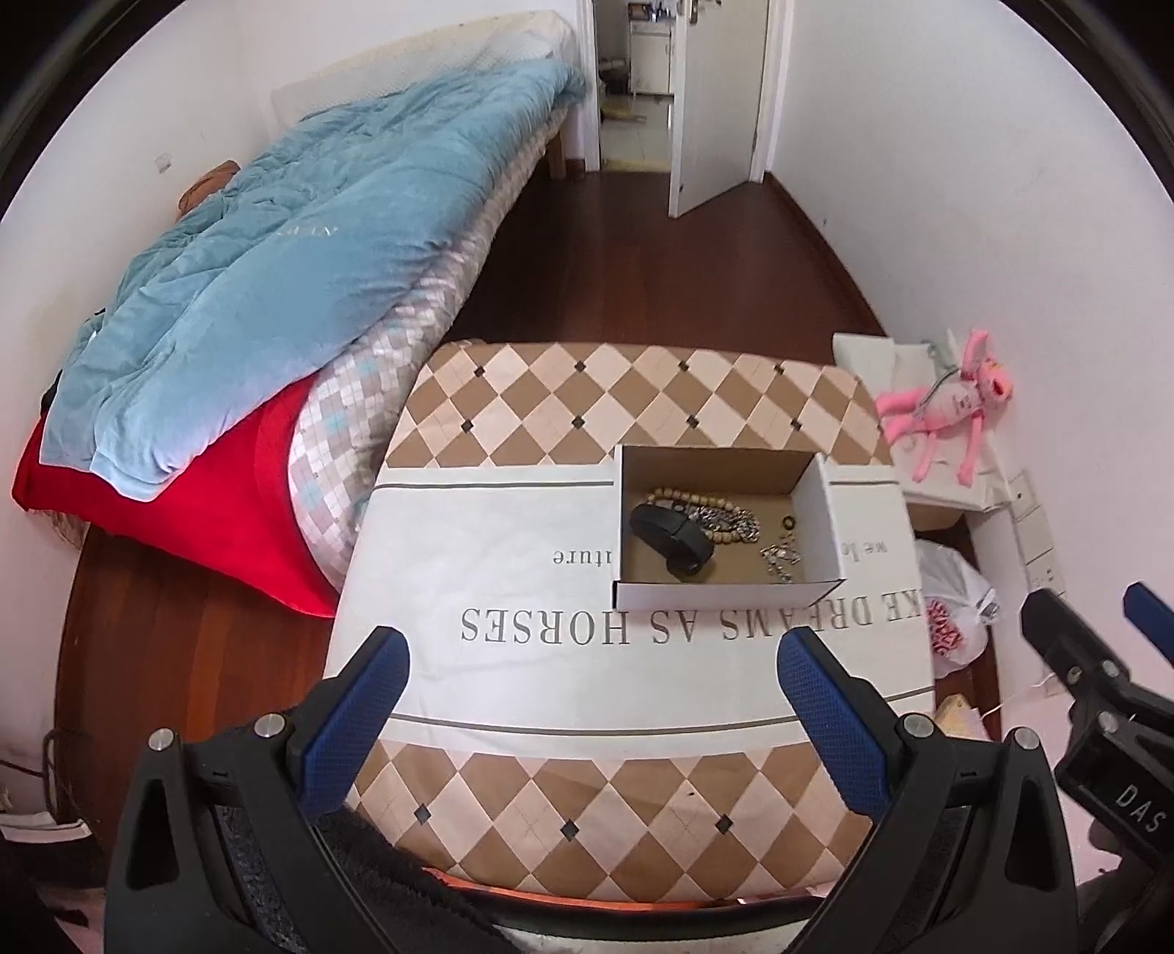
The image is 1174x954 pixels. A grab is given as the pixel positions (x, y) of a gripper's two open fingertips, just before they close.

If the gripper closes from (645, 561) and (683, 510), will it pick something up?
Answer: Yes

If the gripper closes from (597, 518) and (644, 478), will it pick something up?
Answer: No

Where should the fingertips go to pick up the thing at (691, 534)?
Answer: [[659, 576], [682, 506]]

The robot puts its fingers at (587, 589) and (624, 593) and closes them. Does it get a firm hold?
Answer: No

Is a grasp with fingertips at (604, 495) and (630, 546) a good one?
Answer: No

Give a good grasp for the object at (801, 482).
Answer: [[742, 569], [750, 627]]

